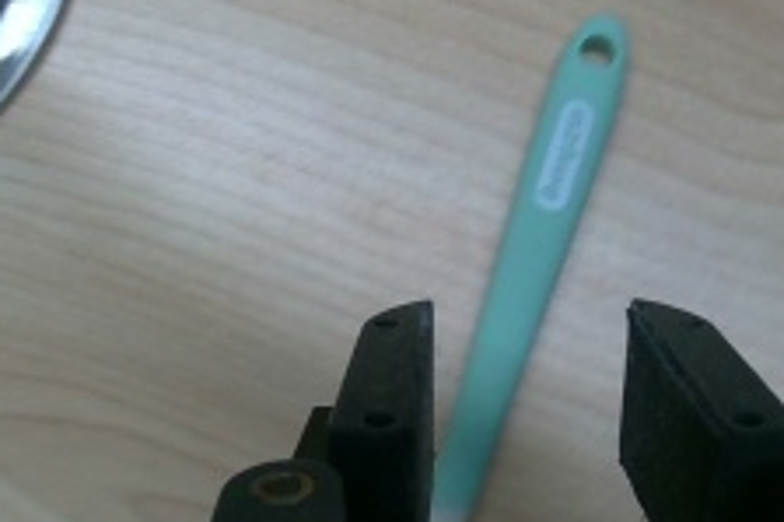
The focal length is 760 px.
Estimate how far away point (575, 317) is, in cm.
16.3
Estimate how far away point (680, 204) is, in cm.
16.5
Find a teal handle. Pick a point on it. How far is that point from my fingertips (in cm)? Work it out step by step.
Where the fingertips would meet: at (527, 359), depth ≈ 11.2 cm
Teal handle: at (586, 92), depth ≈ 16.2 cm
Ahead = object depth − fingertip depth = 16.2 − 11.2 = 5.0 cm
Right of the fingertips ≈ 1.6 cm
Down from the fingertips ≈ -5.4 cm
Total distance = √(ahead² + right² + down²) = √(5.0² + 1.6² + (-5.4)²) = 7.5 cm
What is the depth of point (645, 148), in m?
0.166
